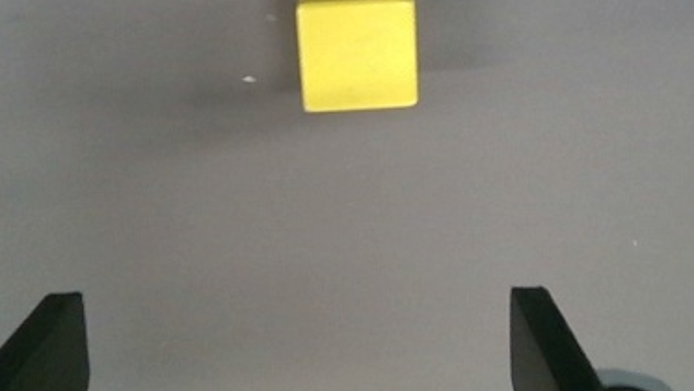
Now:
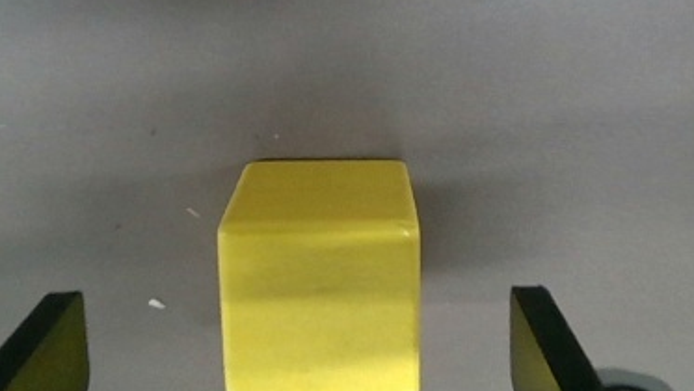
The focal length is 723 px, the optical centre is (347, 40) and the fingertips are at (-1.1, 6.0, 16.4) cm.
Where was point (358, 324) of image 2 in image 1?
[380, 59]
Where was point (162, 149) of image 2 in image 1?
out of view
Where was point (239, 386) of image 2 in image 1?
[312, 101]
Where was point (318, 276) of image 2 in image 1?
[356, 31]
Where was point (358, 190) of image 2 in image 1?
out of view
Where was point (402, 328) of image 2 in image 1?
[407, 60]
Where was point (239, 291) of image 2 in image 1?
[310, 42]
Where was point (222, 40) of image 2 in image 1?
out of view
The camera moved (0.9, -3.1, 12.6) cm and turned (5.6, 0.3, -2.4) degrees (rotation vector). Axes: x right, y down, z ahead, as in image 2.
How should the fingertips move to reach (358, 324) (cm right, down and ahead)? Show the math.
Same point in image 1: (380, 59)
Lens distortion: small
Corrected for the turn = (380, 59) rotated by (-5.6, -0.3, 2.4) degrees = (374, 131)
Disparity in y = 131 - 324 = -193 px
Pixels from centre = 131 - 40 = 91 px
Depth = (focal length * move down - pixels from centre * move ahead) / disparity = (723 * (-3.1) - 91 * 12.6) / (-193) = (-2241.3 - 1146.6) / (-193) = -3387.9 / (-193) = 17.6 cm
Right of the camera = (x - centre x) * depth / focal length = (358 - 347) * 17.6 / 723 = 0.3 cm
Down from the camera = (y - centre y) * depth / focal length = (324 - 40) * 17.6 / 723 = 6.9 cm
From the fingertips = (right, down, depth) - fingertips = (0.3, 6.9, 17.6) - (-1.1, 6.0, 16.4) = (1.4, 0.9, 1.2) cm
If I closed now, would that point be between the fingertips? maybe
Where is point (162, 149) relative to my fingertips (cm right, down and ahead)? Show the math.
Same point in image 1: out of view, so can't triangulate
Depth by eye ~ 21.8 cm
Right of the camera = (x - centre x) * depth / focal length = (162 - 347) * 21.8 / 723 = -5.6 cm
Down from the camera = (y - centre y) * depth / focal length = (149 - 40) * 21.8 / 723 = 3.3 cm
From the fingertips = (right, down, depth) - fingertips = (-5.6, 3.3, 21.8) - (-1.1, 6.0, 16.4) = (-4.5, -2.7, 5.4) cm
If I closed now, would that point be between the fingertips? no
